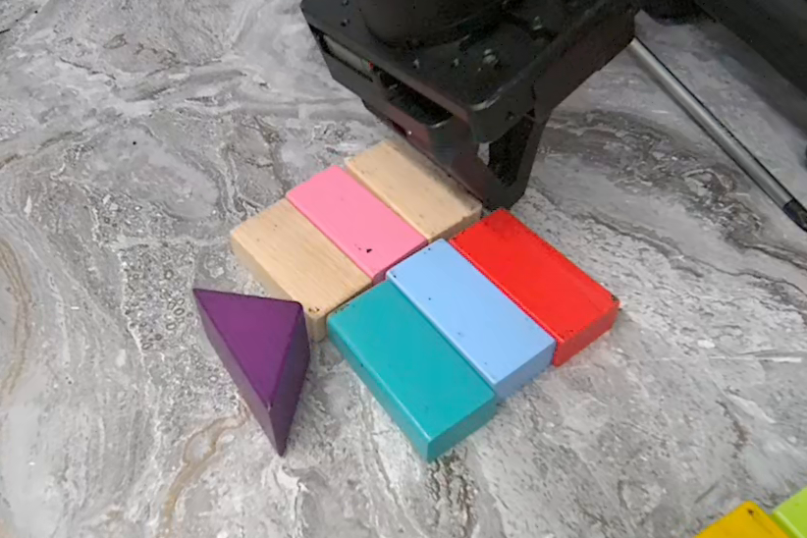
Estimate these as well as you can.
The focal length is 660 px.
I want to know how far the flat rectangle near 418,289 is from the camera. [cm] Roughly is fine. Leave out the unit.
25

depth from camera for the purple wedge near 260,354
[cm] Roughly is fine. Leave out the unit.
22

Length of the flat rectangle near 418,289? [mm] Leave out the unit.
62

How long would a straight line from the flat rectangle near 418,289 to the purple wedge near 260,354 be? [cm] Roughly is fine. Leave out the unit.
7

